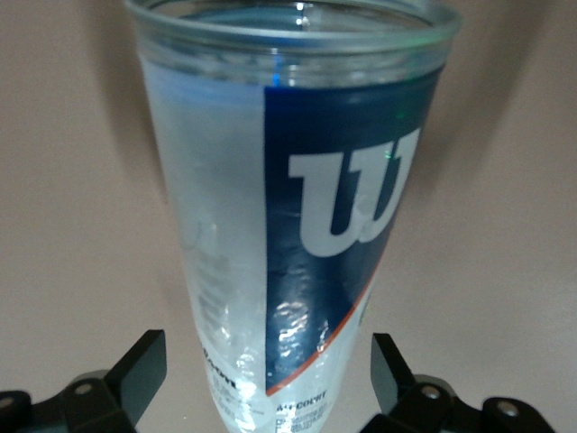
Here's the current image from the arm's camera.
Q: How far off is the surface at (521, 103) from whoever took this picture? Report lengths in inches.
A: Approximately 5.3 in.
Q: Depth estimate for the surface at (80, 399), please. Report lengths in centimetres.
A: About 9.9 cm.
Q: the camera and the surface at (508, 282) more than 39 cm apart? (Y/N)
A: N
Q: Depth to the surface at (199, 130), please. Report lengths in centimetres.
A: The surface at (199, 130) sits about 7.2 cm away.
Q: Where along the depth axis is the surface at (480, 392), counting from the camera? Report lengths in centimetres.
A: 28.8 cm, roughly.
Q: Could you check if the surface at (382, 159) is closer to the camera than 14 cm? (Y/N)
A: Y
